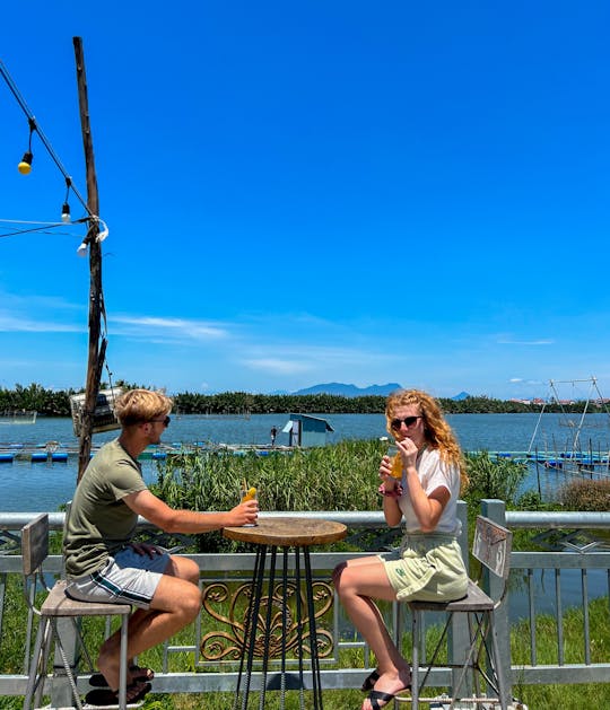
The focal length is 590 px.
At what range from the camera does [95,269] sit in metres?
9.30

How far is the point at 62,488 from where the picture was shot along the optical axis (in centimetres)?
2206

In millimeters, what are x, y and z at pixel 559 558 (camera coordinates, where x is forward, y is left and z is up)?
(3270, -1412, -1127)

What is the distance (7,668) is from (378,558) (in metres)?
3.72

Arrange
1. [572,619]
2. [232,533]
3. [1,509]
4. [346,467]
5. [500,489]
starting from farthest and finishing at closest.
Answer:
[1,509] > [500,489] > [346,467] > [572,619] > [232,533]

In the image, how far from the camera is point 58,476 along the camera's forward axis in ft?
84.5

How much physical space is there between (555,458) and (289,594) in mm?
28429

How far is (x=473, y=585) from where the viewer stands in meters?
2.80

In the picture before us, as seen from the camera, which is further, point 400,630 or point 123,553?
point 400,630

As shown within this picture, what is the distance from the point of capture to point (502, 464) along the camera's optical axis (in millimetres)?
14727

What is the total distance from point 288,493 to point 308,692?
21.7 ft

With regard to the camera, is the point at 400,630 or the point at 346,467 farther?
the point at 346,467

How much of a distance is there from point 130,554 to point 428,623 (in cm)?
529

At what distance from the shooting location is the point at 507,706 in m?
2.79

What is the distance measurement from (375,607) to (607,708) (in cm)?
197

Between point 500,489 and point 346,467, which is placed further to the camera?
point 500,489

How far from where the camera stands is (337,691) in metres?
4.11

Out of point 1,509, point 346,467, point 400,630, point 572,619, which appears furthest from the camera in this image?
point 1,509

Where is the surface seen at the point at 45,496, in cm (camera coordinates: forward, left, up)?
(2011, 884, -481)

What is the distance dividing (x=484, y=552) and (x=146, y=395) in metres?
1.85

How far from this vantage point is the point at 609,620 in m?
6.37

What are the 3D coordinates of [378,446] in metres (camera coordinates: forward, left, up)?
(16.88, -2.12, -2.62)

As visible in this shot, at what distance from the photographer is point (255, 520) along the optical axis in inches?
105
